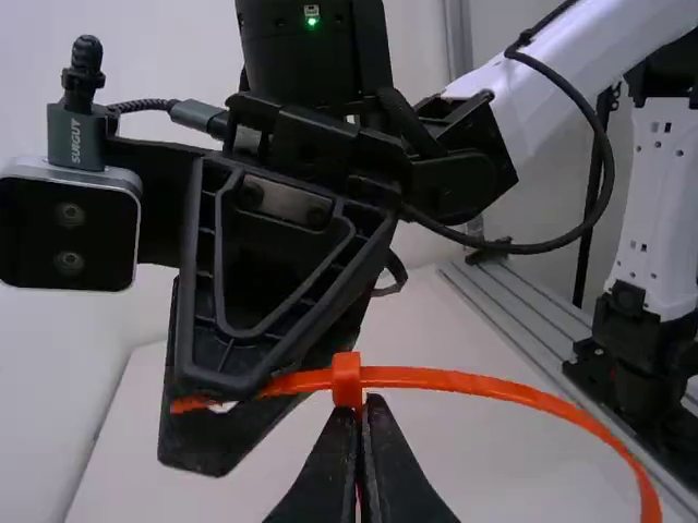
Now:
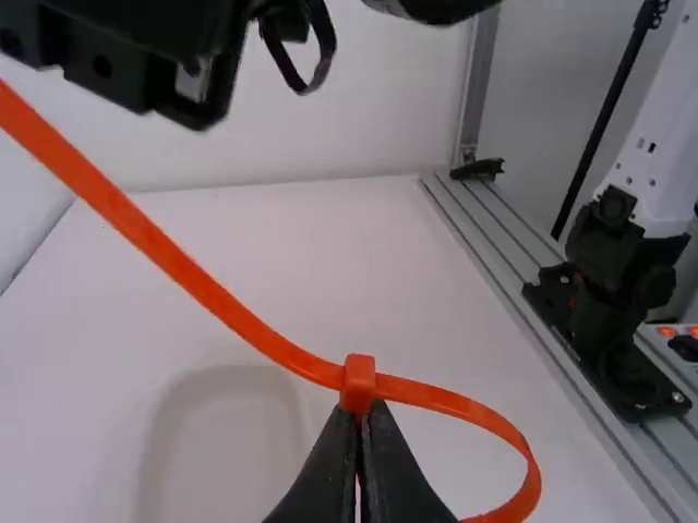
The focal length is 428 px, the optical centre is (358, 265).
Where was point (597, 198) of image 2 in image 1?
[608, 291]
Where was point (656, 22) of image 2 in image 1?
[614, 105]
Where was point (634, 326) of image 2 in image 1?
[679, 395]
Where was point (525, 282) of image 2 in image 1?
[563, 361]
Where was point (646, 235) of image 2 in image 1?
[662, 320]
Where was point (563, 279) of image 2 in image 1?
[597, 351]
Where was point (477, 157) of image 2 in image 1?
[486, 239]
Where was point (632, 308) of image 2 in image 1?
[670, 379]
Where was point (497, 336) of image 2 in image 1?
[551, 418]
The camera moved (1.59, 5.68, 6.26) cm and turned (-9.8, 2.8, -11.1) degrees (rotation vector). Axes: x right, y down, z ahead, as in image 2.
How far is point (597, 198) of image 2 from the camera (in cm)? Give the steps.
Match in image 1: (608, 291)
Lens distortion: small
With the camera's turn undone = (608, 291) rotated by (9.8, -2.8, 11.1) degrees = (577, 263)
Disparity in y = 263 − 198 = 65 px
Pixels from centre = 263 − 265 = -2 px
Depth = (focal length × move down − pixels from centre × move ahead) / disparity = (428 × 5.68 − (-2) × 6.26) / 65 = (2431.04 − (-12.52)) / 65 = 2443.56 / 65 = 37.6 cm
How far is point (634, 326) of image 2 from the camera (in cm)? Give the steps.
Match in image 1: (679, 395)
Lens distortion: small
With the camera's turn undone = (679, 395) rotated by (9.8, -2.8, 11.1) degrees = (613, 368)
Disparity in y = 368 − 326 = 42 px
Pixels from centre = 368 − 265 = 103 px
Depth = (focal length × move down − pixels from centre × move ahead) / disparity = (428 × 5.68 − 103 × 6.26) / 42 = (2431.04 − 644.78) / 42 = 1786.26 / 42 = 42.5 cm
